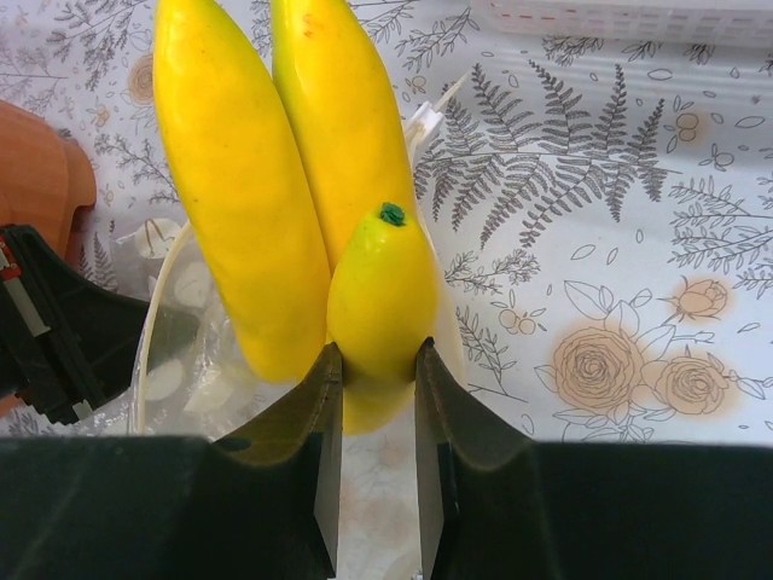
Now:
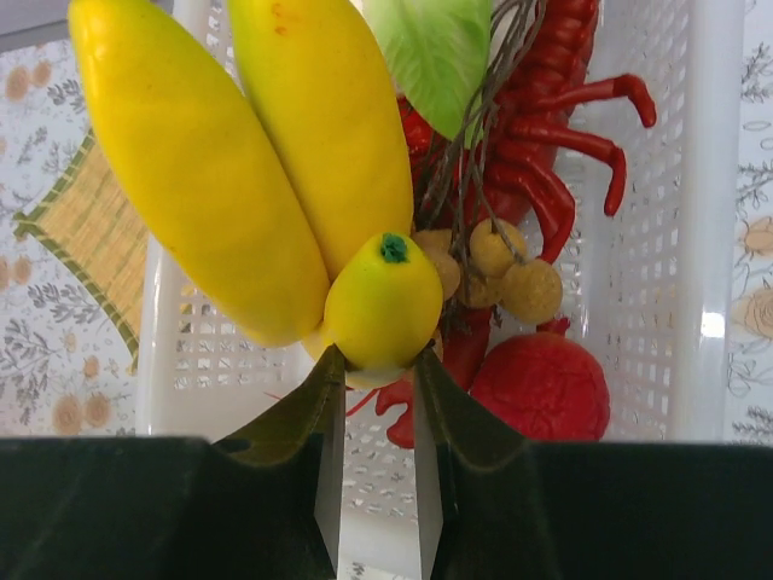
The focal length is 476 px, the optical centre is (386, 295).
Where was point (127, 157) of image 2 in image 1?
moved
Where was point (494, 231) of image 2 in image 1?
out of view
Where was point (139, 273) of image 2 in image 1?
out of view
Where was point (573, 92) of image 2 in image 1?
out of view
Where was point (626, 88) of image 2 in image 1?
out of view
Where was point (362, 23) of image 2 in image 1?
moved
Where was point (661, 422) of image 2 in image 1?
out of view
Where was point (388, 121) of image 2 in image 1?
moved
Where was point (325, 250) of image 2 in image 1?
moved
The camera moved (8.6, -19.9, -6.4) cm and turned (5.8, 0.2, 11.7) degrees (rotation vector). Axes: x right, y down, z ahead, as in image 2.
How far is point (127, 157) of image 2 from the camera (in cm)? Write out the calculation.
In image 1: it moved, so can't triangulate
Depth ≈ 10.5 cm
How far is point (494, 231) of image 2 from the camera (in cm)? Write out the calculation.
In image 1: out of view, so can't triangulate
Depth ≈ 19.8 cm
